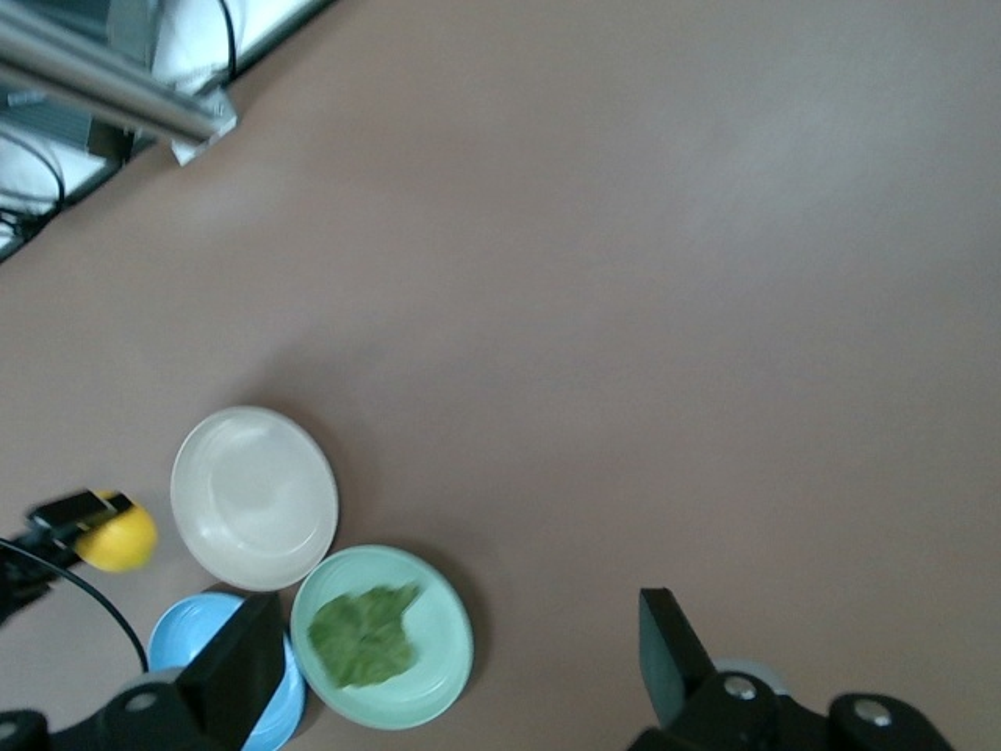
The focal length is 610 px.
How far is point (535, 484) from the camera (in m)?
0.596
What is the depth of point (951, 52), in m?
0.481
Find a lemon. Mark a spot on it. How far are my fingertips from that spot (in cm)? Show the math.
Where the fingertips would meet: at (464, 598), depth: about 16.4 cm
Lemon: at (122, 543), depth: about 55.4 cm
Ahead = object depth - fingertip depth = 55.4 - 16.4 = 39.0 cm
Right of the fingertips: about -34.2 cm
Down from the fingertips: about 9.3 cm
Total distance = sqrt(ahead^2 + right^2 + down^2) = sqrt(39.0^2 + (-34.2)^2 + 9.3^2) = 52.7 cm
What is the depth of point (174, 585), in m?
0.709
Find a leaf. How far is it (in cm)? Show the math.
Position in the image: (363, 648)
Edge pixels: (362, 595), (370, 683)
Size in pixels = sqrt((370 - 362)^2 + (683 - 595)^2) = 88 px
Physical size: about 9.5 cm
Depth = focal length * physical size / size in pixels = 610 * 9.5 / 88 = 65.9 cm
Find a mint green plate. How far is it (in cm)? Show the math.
Position in the image: (418, 695)
Edge pixels: (314, 570), (449, 705)
Size in pixels = sqrt((449 - 314)^2 + (705 - 570)^2) = 191 px
Physical size: about 19.3 cm
Depth = focal length * physical size / size in pixels = 610 * 19.3 / 191 = 61.6 cm
